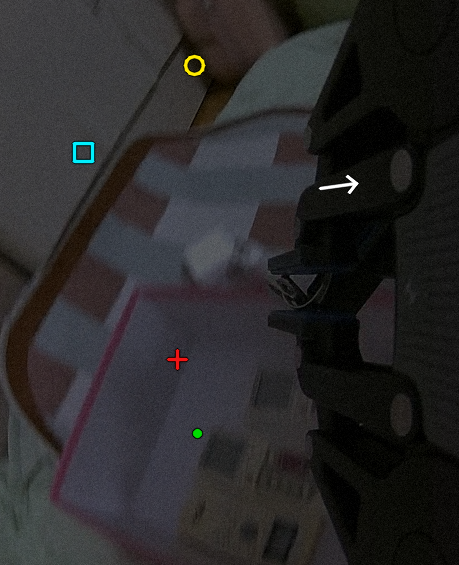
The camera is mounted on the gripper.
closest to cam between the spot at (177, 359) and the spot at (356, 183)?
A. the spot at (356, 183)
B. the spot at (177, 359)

A

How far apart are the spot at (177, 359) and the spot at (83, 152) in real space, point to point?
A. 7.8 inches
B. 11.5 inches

B

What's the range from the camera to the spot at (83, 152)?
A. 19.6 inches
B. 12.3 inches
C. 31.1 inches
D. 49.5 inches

A

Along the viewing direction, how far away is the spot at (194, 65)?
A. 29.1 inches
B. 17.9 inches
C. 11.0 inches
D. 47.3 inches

A

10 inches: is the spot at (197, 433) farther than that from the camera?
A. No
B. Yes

B

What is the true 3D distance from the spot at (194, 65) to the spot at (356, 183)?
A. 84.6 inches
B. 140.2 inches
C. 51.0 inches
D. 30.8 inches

D

